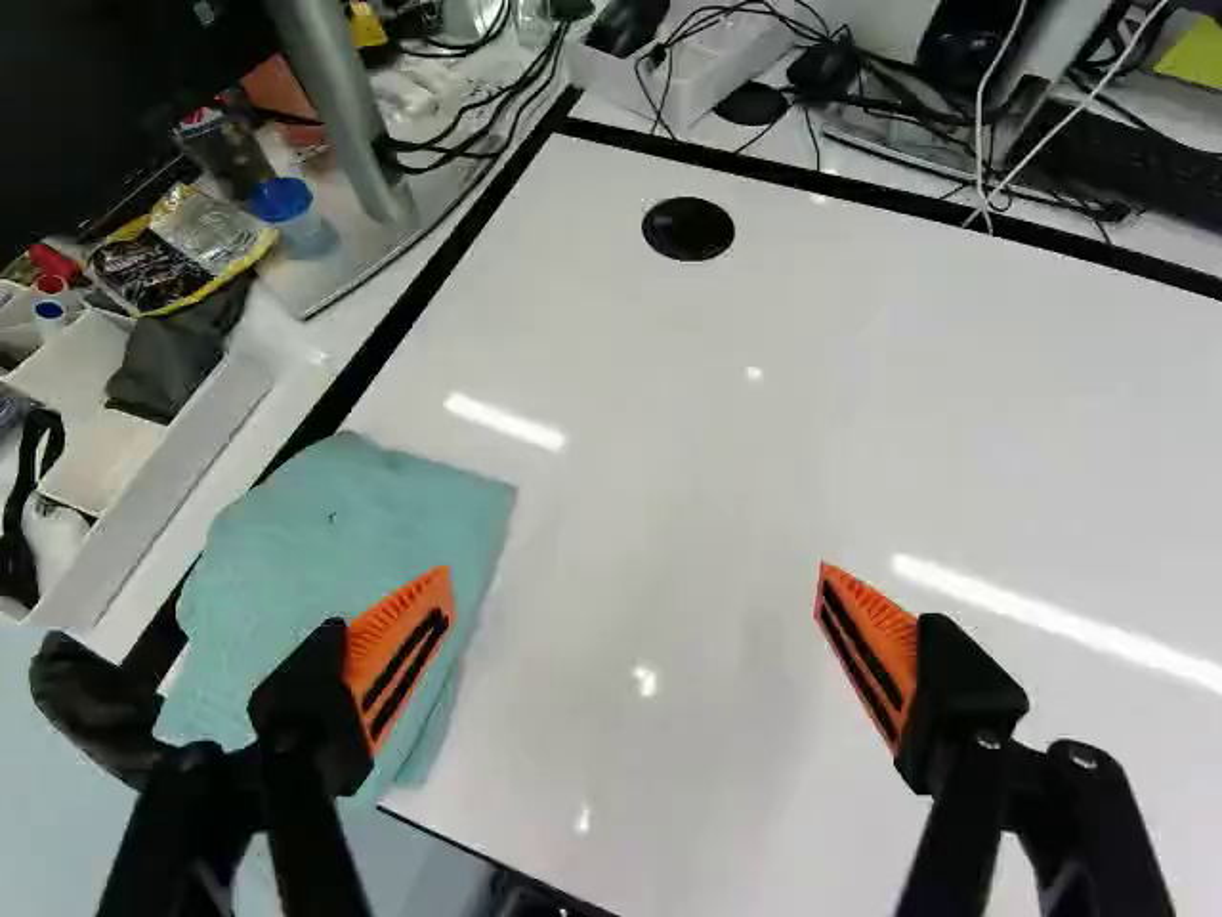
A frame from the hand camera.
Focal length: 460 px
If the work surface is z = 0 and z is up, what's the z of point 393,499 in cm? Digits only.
2.0

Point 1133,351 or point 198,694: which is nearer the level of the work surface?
point 1133,351

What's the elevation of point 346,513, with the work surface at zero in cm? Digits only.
2.4

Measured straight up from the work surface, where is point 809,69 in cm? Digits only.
3.1

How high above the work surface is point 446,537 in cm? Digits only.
1.6

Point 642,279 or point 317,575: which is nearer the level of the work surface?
point 642,279

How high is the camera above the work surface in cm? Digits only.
28.9

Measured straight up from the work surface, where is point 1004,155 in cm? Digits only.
2.9

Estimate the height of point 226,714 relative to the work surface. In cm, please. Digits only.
2.3

